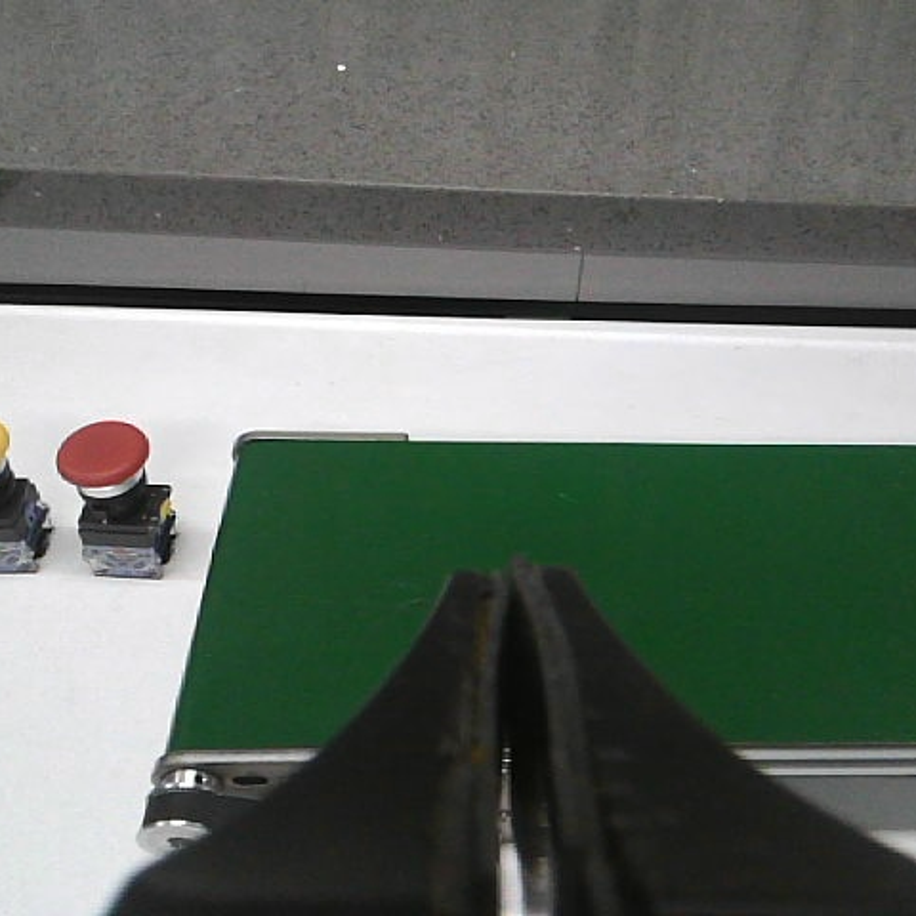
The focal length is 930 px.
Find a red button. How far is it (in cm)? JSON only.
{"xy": [105, 453], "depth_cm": 41.2}
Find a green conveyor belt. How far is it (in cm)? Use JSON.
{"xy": [817, 592], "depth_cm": 38.4}
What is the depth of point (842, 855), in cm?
6.0
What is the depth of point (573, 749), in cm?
7.5
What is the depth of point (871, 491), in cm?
42.6
